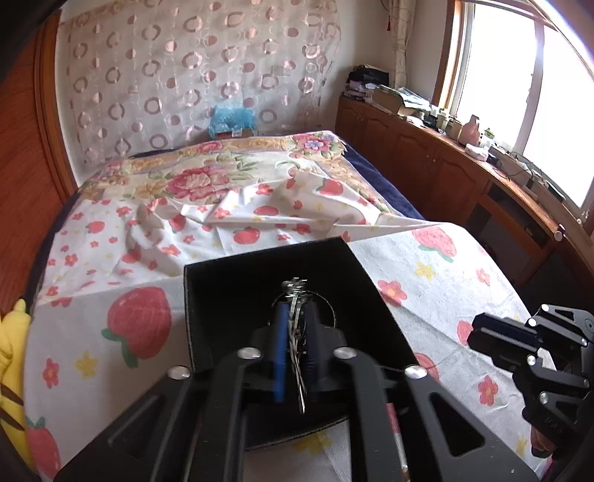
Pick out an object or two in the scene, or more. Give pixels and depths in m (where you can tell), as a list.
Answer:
- silver hair comb (297, 334)
- yellow plush toy (11, 334)
- black open box (207, 296): 0.166 m

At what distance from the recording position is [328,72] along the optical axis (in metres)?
1.504

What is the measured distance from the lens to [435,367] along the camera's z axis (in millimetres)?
163

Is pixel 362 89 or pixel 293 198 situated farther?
pixel 362 89

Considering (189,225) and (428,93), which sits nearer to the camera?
(189,225)

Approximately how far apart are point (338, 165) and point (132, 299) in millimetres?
1032

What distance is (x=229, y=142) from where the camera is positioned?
3.547ft

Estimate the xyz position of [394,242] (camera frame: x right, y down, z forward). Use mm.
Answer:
(126, -13, 274)

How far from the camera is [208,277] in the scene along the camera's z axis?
6.20 inches

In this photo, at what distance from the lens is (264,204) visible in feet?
2.472

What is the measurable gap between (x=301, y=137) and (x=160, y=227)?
929 mm

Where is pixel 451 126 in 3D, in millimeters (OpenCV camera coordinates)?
(1099, -891, 1159)

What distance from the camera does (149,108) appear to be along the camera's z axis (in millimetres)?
1202

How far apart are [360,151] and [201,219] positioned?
155.6 centimetres

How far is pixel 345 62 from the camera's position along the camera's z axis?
4.775 ft

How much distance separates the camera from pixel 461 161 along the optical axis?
0.940 m

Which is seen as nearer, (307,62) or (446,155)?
(446,155)

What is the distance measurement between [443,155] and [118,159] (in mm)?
2365
